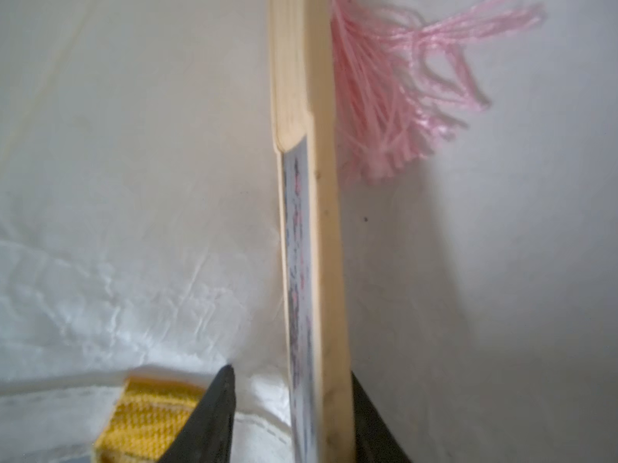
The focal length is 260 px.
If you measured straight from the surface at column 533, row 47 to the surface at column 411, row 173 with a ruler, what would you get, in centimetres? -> 4.2cm.
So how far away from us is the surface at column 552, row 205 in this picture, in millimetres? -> 76mm.
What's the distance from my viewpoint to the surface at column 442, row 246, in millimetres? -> 90mm.
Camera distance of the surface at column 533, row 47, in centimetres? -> 7.7cm.
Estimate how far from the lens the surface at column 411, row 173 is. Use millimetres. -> 91mm.
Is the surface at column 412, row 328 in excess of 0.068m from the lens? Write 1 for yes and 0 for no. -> 1
